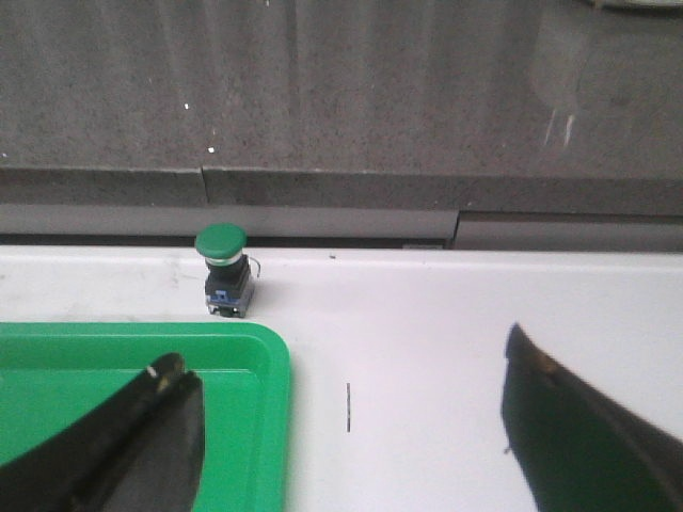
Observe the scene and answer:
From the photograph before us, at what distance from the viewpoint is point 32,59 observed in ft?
1.916

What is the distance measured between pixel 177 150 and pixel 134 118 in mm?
73

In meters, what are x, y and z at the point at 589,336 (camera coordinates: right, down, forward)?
(0.205, 0.076, 0.432)

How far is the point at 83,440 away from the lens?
0.079 m

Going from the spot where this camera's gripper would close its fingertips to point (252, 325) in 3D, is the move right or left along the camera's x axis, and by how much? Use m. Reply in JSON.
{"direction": "left", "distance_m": 0.067}

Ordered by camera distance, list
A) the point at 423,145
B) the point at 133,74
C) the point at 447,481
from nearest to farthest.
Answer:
the point at 447,481, the point at 423,145, the point at 133,74

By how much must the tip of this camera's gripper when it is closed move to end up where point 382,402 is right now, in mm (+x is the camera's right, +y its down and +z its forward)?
(29, 84, 267)

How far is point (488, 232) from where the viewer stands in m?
0.500

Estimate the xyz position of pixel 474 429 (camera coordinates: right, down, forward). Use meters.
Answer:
(0.095, 0.130, 0.370)

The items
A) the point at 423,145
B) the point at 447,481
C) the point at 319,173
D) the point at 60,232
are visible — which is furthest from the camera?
the point at 60,232

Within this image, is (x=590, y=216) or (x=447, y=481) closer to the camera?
(x=447, y=481)

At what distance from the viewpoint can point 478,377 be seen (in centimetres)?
40.1

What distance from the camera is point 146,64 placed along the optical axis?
57.9 cm

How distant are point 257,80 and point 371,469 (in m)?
0.399

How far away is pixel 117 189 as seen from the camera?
44.8cm

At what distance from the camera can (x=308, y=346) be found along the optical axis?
16.48 inches

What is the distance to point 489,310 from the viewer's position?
0.450 meters

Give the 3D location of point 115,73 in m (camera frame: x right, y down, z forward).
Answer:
(-0.235, -0.181, 0.561)

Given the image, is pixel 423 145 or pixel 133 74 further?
pixel 133 74

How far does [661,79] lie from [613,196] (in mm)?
228

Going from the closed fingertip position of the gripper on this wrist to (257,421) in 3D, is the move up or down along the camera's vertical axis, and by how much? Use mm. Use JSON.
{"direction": "down", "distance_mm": 90}

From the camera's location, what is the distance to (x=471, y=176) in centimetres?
43.9

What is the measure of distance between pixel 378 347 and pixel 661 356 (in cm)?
22.3

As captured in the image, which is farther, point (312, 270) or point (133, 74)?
point (133, 74)

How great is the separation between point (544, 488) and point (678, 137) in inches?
19.80

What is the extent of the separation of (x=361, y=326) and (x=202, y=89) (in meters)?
0.297

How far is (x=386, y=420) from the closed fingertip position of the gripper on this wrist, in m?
0.275
